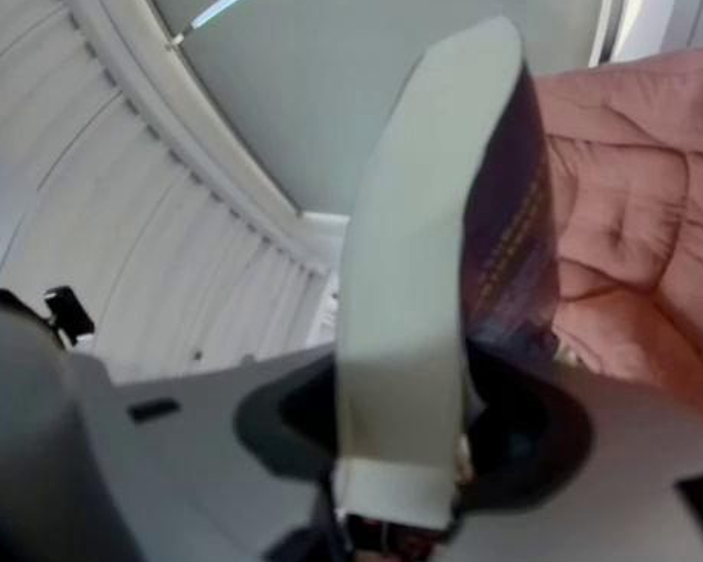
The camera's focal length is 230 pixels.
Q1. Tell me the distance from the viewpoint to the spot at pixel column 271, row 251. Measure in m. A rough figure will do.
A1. 2.57 metres

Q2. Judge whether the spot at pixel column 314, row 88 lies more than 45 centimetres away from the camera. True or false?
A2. true

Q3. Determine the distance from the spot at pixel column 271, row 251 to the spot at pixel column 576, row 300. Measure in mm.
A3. 2624 millimetres

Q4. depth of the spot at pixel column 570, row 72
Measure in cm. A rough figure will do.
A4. 21 centimetres

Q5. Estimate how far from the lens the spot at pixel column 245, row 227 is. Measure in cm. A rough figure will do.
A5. 219 centimetres

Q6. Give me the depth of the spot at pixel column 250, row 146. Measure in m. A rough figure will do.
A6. 1.53 metres

